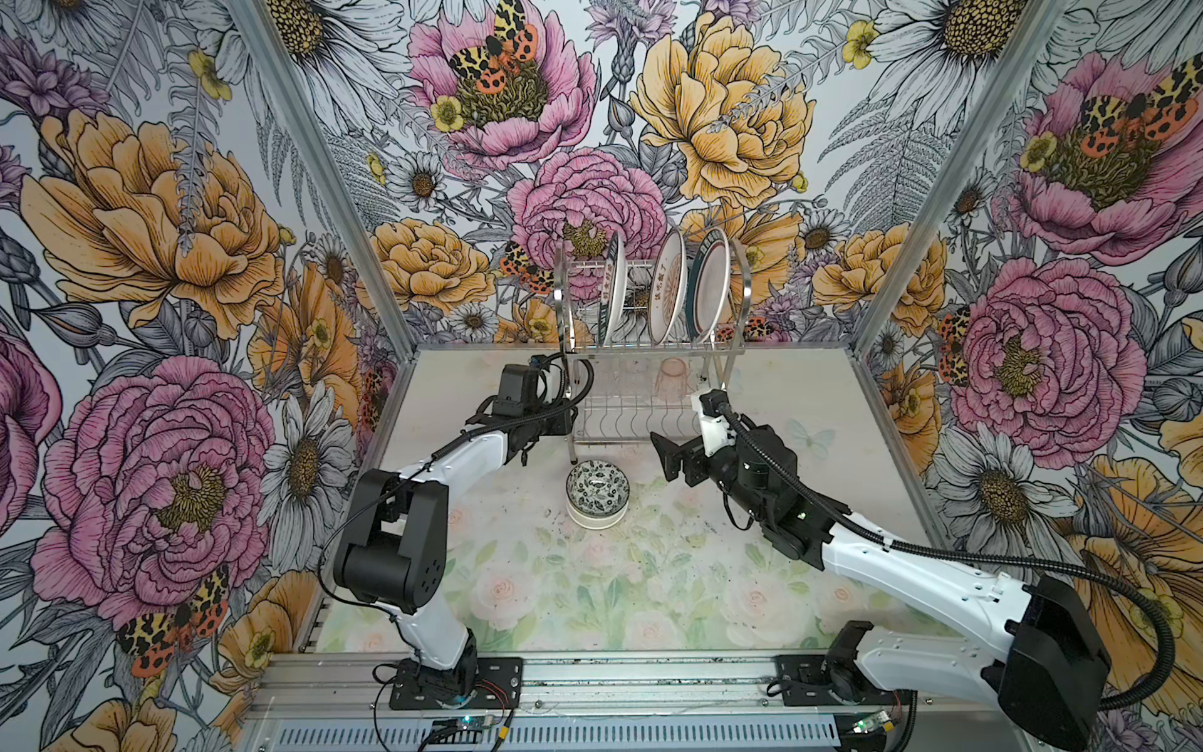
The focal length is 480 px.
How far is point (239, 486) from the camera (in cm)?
71.8
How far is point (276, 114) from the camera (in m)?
0.805
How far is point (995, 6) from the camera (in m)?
0.750
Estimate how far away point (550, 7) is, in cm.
75.8
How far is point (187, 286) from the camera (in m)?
0.630
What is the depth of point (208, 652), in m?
0.660
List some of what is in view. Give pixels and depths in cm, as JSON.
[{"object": "pink patterned bowl", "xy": [596, 487], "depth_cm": 92.4}, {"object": "cream white bowl", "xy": [608, 521], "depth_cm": 85.4}, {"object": "pink drinking glass", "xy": [670, 380], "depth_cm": 102.6}, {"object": "green rimmed plate", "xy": [710, 280], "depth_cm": 90.6}, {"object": "aluminium front rail", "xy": [556, 682], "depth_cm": 76.6}, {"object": "red patterned plate", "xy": [663, 281], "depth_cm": 90.2}]
